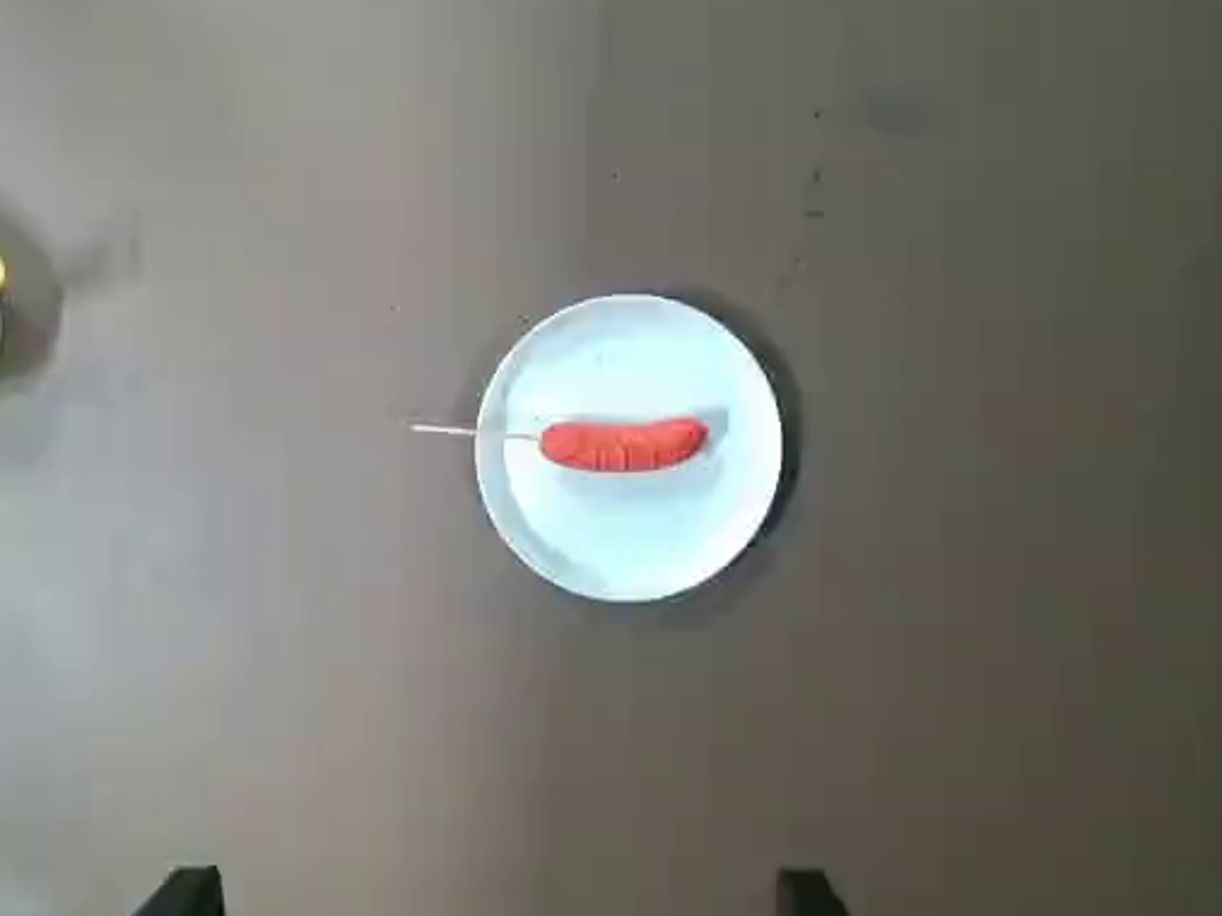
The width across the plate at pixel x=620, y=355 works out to 18.5 centimeters.
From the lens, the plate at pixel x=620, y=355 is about 56.4 centimeters away.
